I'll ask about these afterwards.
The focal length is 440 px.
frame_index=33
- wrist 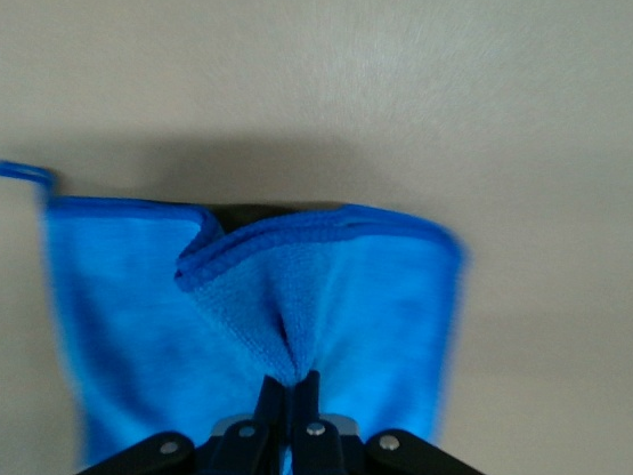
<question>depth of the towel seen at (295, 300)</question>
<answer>It's about 155mm away.</answer>
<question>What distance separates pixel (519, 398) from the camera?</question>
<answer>It's roughly 224mm from the lens.</answer>
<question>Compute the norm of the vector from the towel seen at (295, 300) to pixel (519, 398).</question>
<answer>Just about 144mm.</answer>
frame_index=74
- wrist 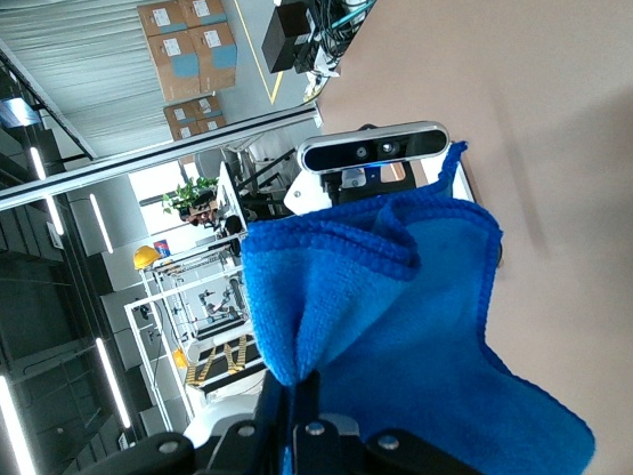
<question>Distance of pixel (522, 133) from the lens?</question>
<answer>It's roughly 612mm from the lens.</answer>
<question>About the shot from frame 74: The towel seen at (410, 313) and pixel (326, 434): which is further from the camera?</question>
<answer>That would be the towel seen at (410, 313).</answer>
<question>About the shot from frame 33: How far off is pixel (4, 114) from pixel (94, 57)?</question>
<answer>The distance is about 48mm.</answer>
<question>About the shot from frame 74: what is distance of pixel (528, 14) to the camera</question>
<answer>I'd say 538mm.</answer>
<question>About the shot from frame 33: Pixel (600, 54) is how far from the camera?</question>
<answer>The depth is 182mm.</answer>
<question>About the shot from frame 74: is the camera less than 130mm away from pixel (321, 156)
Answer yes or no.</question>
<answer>No</answer>
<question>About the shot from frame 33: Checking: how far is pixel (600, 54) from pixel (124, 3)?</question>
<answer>It comes to 199mm.</answer>
